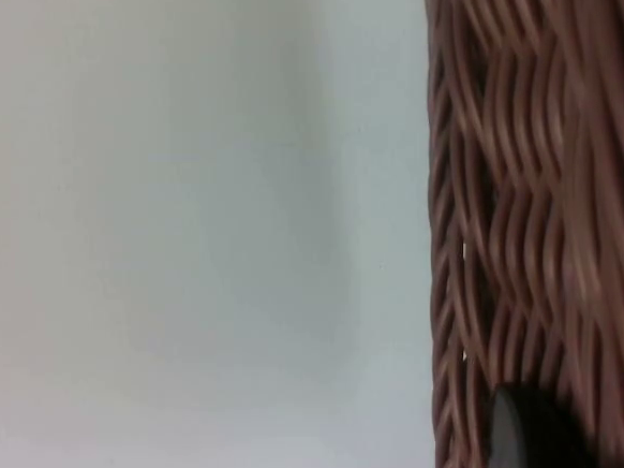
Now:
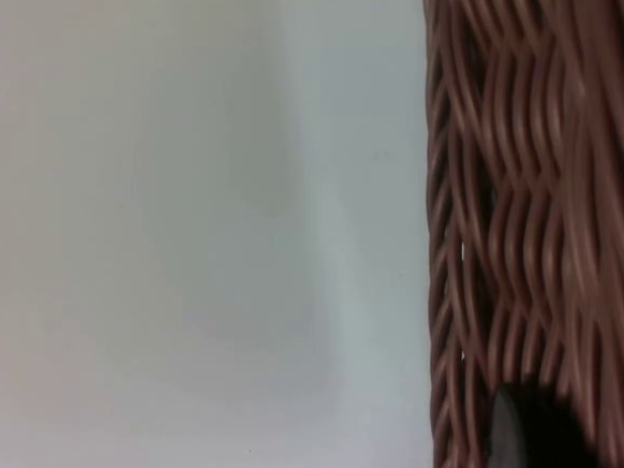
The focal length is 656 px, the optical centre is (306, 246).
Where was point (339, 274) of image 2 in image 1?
[311, 273]
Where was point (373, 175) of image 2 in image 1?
[346, 158]
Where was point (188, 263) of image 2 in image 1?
[134, 273]
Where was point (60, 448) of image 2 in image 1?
out of view
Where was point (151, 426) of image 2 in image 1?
[101, 465]
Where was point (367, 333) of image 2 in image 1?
[344, 337]
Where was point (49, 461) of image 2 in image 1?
out of view
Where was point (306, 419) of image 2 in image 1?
[278, 438]
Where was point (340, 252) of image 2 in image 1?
[311, 249]
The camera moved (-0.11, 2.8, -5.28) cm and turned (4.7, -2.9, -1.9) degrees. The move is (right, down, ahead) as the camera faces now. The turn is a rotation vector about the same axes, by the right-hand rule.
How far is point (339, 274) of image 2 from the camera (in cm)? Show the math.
In image 1: (311, 273)
Lens distortion: small
Without the rotation = (311, 273) rotated by (-4.7, 2.9, 1.9) degrees = (343, 328)
Shift in y = 328 - 274 = 54 px
Pixels from centre = 328 - 246 = 82 px
Depth = (focal length × move down - pixels from centre × move ahead) / shift = (656 × 2.8 - 82 × (-5.28)) / 54 = (1836.8 - (-432.96)) / 54 = 2269.76 / 54 = 42.0 cm
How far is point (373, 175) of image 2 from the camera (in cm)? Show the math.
In image 1: (346, 158)
Lens distortion: small
Without the rotation = (346, 158) rotated by (-4.7, 2.9, 1.9) degrees = (381, 214)
Shift in y = 214 - 175 = 39 px
Pixels from centre = 214 - 246 = -32 px
Depth = (focal length × move down - pixels from centre × move ahead) / shift = (656 × 2.8 - (-32) × (-5.28)) / 39 = (1836.8 - 168.96) / 39 = 1667.84 / 39 = 42.8 cm
